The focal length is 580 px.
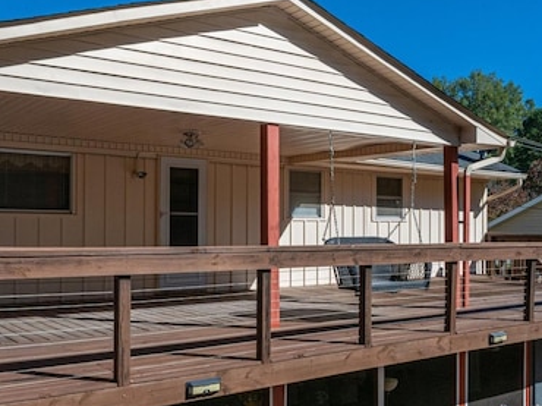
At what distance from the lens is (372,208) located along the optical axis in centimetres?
1099

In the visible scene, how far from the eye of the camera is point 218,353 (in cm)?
468

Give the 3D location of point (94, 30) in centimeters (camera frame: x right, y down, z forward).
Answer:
(-152, -149, 507)

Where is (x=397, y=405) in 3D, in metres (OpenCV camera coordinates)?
(1.52, 2.42, 6.78)

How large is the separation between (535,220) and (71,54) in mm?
19603

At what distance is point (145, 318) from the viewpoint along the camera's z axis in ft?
20.4

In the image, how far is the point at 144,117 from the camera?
6.34 metres

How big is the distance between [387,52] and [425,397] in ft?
13.9

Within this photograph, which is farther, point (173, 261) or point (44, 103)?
point (44, 103)

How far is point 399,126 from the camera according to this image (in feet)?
24.1

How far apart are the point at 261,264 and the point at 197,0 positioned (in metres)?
2.67

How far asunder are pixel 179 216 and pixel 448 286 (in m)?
4.42

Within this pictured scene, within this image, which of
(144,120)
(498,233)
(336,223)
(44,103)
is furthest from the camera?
(498,233)

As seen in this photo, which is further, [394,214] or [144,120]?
[394,214]

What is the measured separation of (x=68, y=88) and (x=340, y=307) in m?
4.23

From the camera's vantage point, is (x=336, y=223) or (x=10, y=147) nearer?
(x=10, y=147)

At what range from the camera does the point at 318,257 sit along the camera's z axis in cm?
472

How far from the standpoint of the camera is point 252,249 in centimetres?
435

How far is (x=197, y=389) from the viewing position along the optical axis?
3984 millimetres

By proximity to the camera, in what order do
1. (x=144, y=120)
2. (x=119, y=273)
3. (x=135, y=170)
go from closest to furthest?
(x=119, y=273), (x=144, y=120), (x=135, y=170)

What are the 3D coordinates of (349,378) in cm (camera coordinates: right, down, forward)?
(88, 198, 640)

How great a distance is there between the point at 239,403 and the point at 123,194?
3.74 m

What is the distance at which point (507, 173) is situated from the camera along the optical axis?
1262 centimetres
